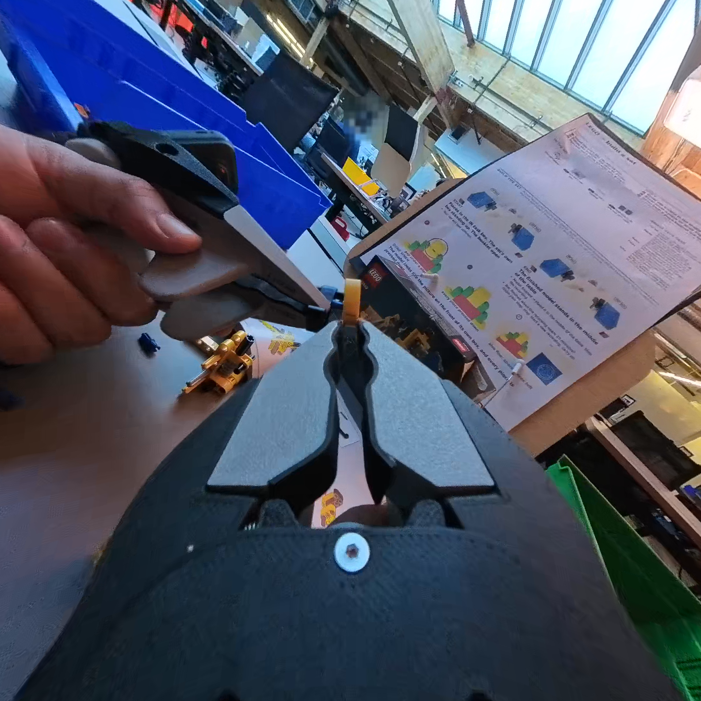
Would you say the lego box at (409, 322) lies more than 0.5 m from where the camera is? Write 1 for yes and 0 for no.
0
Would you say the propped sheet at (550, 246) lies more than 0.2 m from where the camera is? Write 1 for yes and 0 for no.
1
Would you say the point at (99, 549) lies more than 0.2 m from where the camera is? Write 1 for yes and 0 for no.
0
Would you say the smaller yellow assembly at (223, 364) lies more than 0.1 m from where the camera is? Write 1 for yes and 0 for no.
1
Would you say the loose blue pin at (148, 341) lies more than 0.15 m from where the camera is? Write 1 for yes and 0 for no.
1
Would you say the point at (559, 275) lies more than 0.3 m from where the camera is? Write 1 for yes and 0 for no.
1
